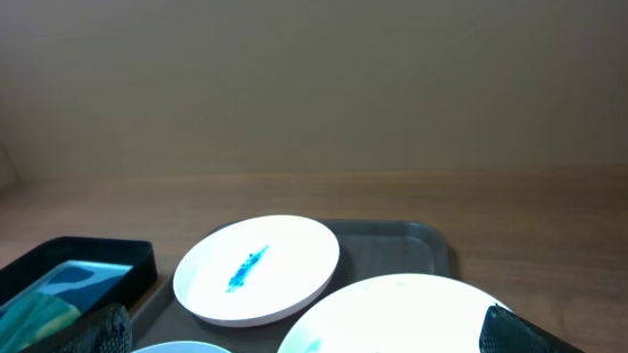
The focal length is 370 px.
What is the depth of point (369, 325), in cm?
31.3
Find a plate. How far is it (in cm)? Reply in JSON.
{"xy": [255, 272], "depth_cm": 41.7}
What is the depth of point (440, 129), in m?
0.573
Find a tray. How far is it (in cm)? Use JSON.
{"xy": [388, 247], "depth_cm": 42.5}
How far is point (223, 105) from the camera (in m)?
0.664
